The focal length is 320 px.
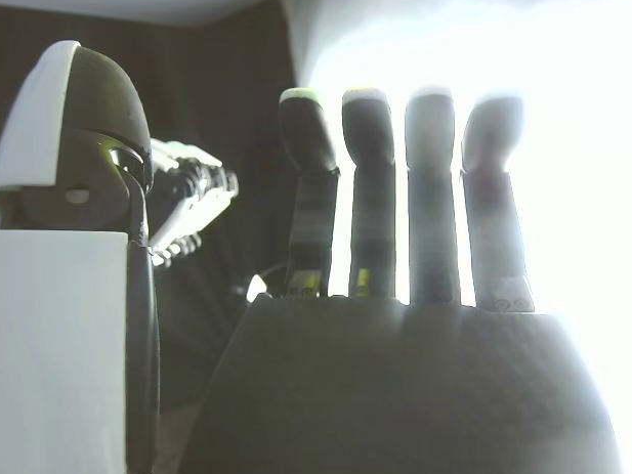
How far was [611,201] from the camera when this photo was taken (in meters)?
0.32

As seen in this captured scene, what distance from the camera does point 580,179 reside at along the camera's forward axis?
33.2cm

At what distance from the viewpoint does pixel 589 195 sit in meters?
0.33

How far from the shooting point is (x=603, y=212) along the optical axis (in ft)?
1.06

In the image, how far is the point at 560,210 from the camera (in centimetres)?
34.6

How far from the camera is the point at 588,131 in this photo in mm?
319

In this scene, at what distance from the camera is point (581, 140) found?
32.5 centimetres
